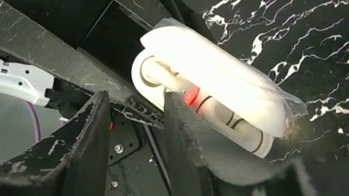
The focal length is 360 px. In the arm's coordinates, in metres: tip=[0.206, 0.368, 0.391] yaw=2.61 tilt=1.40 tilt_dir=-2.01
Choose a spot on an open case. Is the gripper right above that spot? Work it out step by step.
Open case: at (231, 82)
Where the gripper would land: (144, 101)
Error right in the image ~ 0.040 m
Error up in the image ~ -0.001 m
Image right, in the arm's axes = (cos(yaw), sin(yaw)) = (cos(2.61), sin(2.61)) = (-0.862, 0.507)
Image up, in the arm's axes = (-sin(yaw), cos(yaw)) = (-0.507, -0.862)
Move = error right * image right + error up * image up = 0.040 * (-0.862, 0.507) + (-0.001) * (-0.507, -0.862) = (-0.034, 0.021) m
Goal = tip + move = (0.206, 0.368) + (-0.034, 0.021) = (0.172, 0.389) m
Distance to move = sqrt((-0.034)**2 + 0.021**2) = 0.040 m
Lined up (within 0.02 m)? 0.040 >= 0.02, so no
